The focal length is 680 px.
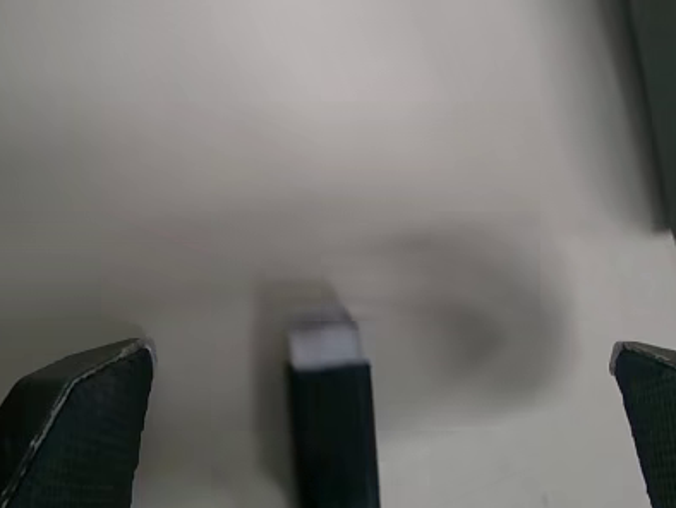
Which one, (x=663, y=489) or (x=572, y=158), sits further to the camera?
(x=572, y=158)

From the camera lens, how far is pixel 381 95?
0.110 meters

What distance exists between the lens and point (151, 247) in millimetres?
101

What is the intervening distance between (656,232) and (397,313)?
0.047 meters

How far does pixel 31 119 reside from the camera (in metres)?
0.101

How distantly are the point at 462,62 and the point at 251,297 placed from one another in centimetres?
5.2

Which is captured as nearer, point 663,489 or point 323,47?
point 663,489

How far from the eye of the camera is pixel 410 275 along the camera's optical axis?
10.8cm

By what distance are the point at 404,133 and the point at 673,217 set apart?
0.156ft

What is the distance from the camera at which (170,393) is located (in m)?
0.099

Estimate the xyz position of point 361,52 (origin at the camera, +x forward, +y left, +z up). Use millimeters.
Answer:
(111, -4, 32)

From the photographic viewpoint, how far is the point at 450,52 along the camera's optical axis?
113 millimetres

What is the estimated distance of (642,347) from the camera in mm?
93

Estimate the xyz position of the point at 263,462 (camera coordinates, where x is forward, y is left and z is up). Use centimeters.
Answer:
(10.0, 1.1, -3.2)

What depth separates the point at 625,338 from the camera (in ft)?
0.370

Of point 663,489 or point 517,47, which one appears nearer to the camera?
point 663,489

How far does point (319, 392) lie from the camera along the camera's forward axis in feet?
0.310

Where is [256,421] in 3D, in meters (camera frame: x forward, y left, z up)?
(0.101, 0.012, -0.026)

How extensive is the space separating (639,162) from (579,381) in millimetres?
39

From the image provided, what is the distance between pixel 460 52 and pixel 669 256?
4.9 cm

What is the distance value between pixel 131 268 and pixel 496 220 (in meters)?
0.058
